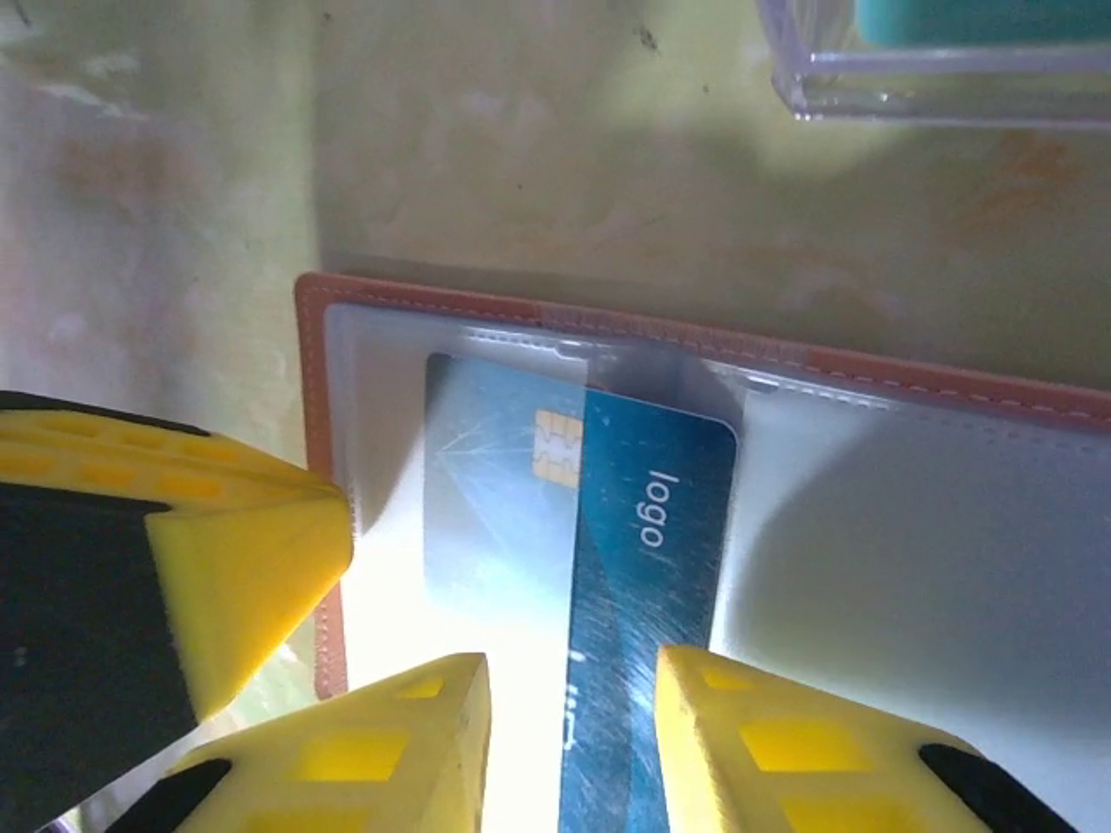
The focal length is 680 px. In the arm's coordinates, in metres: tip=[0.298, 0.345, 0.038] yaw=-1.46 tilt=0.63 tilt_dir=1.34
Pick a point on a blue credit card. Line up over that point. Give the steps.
Blue credit card: pixel (657, 464)
Going straight down, the gripper lands at: (625, 634)
Offset right in the image: about 0.003 m
Offset up in the image: about 0.028 m
Image right, in the arm's axes = (cos(yaw), sin(yaw)) = (cos(-1.46), sin(-1.46)) = (0.111, -0.994)
Image up, in the arm's axes = (-sin(yaw), cos(yaw)) = (0.994, 0.111)
Move = offset right * image right + offset up * image up = 0.003 * (0.111, -0.994) + 0.028 * (0.994, 0.111) = (0.028, 0.000) m
New position = tip + move = (0.298, 0.345) + (0.028, 0.000) = (0.326, 0.345) m
Length of the move = sqrt(0.028^2 + 0.000^2) = 0.028 m
Lined up before the move (within 0.02 m)? 0.028 >= 0.02, so no
